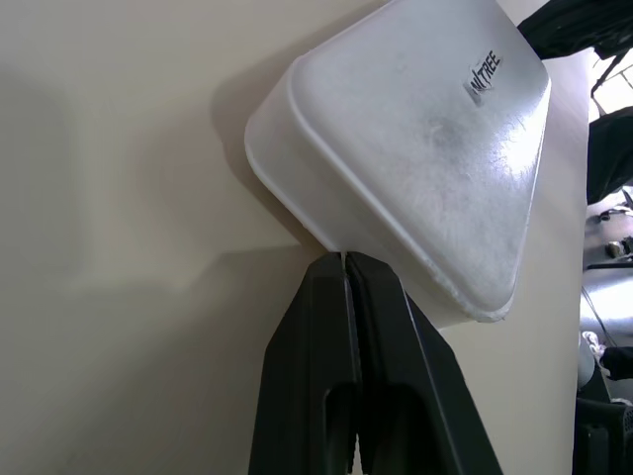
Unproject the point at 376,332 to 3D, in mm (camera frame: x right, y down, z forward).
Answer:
(10, 16, 64)

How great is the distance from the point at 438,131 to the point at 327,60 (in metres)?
0.038

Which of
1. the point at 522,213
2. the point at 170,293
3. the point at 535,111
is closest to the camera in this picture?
the point at 170,293

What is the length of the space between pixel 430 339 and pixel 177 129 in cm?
7.7

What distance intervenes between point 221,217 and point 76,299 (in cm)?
3.6

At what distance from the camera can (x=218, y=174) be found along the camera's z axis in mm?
101

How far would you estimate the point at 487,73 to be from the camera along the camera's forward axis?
0.495 feet

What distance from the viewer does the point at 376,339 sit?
0.063 meters

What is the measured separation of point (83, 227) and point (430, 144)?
0.285 ft

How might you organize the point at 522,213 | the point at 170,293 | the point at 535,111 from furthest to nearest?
the point at 535,111 → the point at 522,213 → the point at 170,293

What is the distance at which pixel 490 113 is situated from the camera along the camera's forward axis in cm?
13.7

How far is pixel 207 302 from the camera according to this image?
0.288ft

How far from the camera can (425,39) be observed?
132mm

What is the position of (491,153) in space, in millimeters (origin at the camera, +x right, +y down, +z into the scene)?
(56, -27, 125)

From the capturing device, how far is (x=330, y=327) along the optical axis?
64 millimetres

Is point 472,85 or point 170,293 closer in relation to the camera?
point 170,293

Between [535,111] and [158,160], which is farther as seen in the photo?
[535,111]

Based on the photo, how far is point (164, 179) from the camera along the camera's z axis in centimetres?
9.2

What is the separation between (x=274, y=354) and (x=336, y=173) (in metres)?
0.043

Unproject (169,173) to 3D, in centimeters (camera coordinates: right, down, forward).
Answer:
(-3.5, -1.6, 9.3)

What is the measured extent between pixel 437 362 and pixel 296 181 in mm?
53

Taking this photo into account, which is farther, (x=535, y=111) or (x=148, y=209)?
(x=535, y=111)

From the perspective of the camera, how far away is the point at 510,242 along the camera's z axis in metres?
0.110
